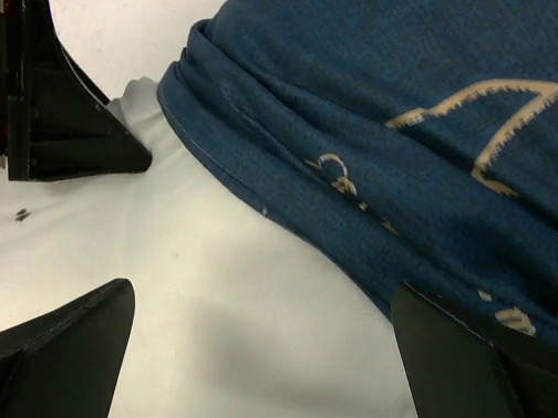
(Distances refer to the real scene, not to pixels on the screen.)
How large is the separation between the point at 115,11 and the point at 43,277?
1.116 feet

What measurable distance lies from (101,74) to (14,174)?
10.57 inches

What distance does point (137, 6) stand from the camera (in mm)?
461

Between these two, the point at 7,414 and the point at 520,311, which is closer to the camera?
the point at 7,414

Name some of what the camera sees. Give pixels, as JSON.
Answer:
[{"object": "pillow", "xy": [187, 273]}]

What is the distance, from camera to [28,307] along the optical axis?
9.32 inches

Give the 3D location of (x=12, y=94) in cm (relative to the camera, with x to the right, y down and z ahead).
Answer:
(-13.0, -5.6, 20.9)

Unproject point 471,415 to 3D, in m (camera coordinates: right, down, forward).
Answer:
(0.040, 0.043, 0.089)

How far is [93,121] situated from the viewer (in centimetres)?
24.3

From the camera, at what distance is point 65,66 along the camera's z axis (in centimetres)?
22.0

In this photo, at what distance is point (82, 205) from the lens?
0.255 meters

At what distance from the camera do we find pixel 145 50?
448 mm

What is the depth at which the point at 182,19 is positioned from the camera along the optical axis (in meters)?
0.441

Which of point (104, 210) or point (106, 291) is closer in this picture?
point (106, 291)

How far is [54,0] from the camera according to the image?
49.9 centimetres

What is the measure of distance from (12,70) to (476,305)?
23.3 centimetres

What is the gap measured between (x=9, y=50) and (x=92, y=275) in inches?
4.78

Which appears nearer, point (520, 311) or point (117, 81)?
point (520, 311)
